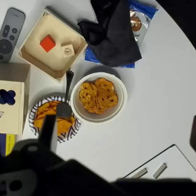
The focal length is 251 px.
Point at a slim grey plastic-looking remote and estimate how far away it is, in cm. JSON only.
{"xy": [9, 35], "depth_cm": 64.4}
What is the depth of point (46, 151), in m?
0.11
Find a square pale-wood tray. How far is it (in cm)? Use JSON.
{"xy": [53, 28], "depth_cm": 64.9}
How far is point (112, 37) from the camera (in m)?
0.62
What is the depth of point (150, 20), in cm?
64.4
